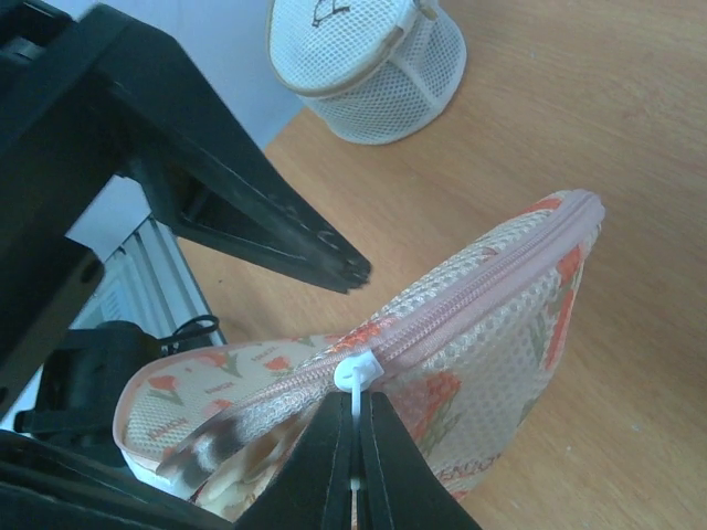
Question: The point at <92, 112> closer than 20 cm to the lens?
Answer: Yes.

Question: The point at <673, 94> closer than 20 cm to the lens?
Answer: No.

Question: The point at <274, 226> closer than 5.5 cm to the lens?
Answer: No.

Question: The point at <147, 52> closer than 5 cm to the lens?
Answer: No.

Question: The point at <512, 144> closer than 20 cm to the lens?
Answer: No.

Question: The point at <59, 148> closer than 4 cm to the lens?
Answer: No.

